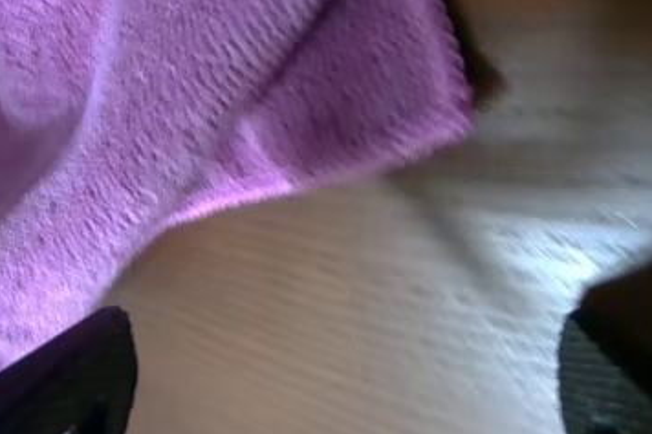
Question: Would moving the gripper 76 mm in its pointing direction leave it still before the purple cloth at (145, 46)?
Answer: nope

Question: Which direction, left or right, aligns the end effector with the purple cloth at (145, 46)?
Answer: left

